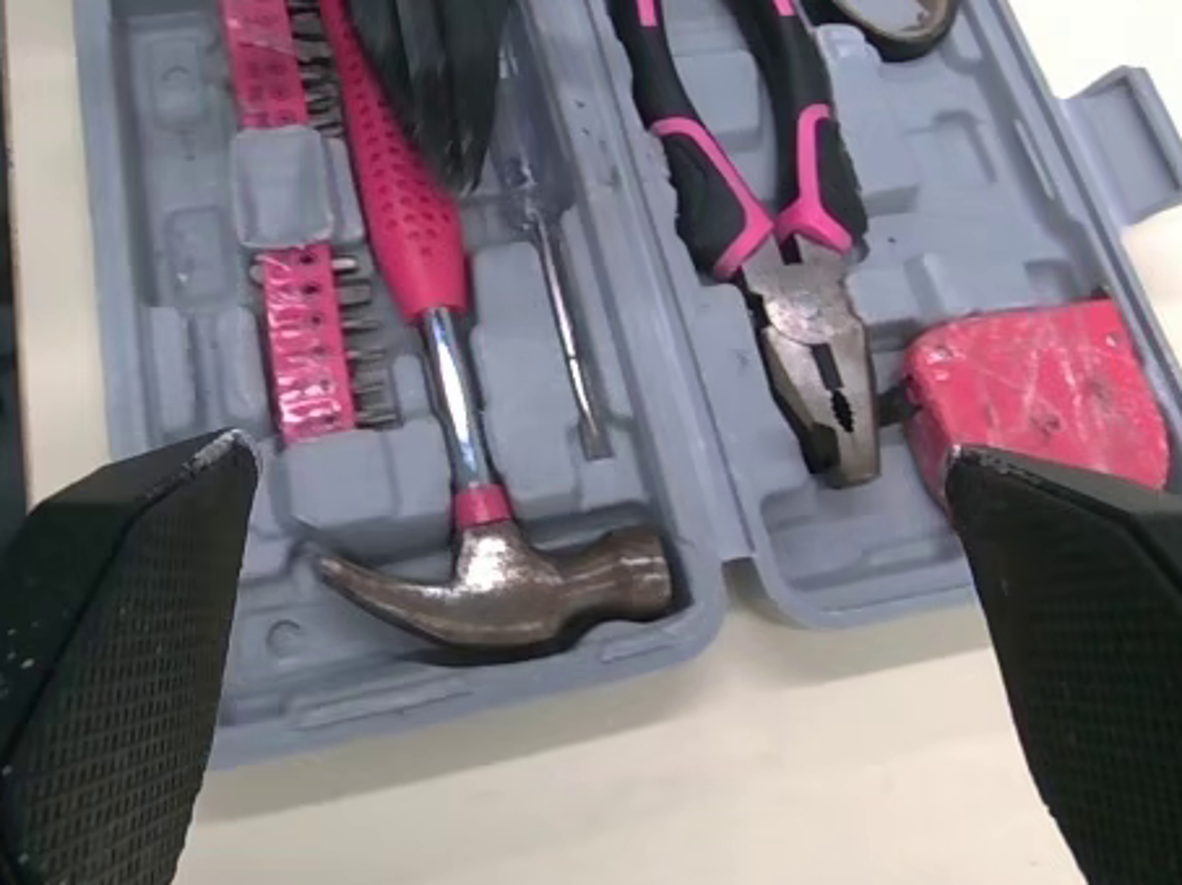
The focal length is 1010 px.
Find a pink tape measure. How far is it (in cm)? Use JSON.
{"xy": [1037, 402], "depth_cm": 24.1}
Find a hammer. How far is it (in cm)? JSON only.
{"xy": [454, 443], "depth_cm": 22.4}
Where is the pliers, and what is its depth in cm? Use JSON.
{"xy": [813, 334], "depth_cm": 24.4}
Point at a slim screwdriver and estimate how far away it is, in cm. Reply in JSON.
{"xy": [571, 342], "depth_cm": 23.6}
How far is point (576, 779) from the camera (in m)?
0.219
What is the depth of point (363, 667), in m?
0.212
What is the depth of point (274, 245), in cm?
23.2
